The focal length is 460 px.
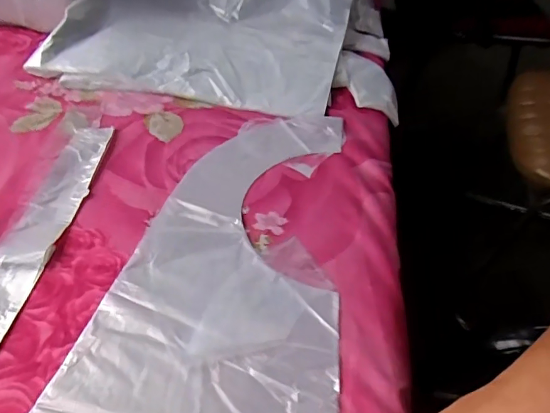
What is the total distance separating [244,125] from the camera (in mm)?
568

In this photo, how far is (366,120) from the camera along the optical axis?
0.589 metres

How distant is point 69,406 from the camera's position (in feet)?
1.055

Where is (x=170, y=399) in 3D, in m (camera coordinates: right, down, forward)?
(-0.074, 0.135, 0.331)

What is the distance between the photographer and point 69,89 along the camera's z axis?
60.1 centimetres

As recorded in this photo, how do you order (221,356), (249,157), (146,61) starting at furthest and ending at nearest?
(146,61) > (249,157) > (221,356)

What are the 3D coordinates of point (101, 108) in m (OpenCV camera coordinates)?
(-0.224, -0.126, 0.580)

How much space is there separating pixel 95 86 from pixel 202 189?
25.0 centimetres

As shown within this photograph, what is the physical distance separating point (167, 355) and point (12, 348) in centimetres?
12.0

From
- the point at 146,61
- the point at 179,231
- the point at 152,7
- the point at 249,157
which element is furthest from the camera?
the point at 152,7

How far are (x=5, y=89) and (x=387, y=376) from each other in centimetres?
58.1

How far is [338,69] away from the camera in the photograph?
2.154ft

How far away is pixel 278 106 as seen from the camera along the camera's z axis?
0.587 metres

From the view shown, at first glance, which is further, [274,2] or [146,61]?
[274,2]

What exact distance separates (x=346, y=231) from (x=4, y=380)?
30.5cm

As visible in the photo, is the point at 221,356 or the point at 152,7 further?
the point at 152,7

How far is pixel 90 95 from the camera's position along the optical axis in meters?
0.600

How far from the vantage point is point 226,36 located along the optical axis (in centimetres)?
67.7

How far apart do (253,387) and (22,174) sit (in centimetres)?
33.2

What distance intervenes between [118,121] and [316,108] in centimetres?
24.9

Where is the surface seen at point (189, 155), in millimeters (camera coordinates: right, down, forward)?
(-98, -59, 523)

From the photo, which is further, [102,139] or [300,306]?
[102,139]

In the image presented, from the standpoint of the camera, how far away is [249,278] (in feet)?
1.339
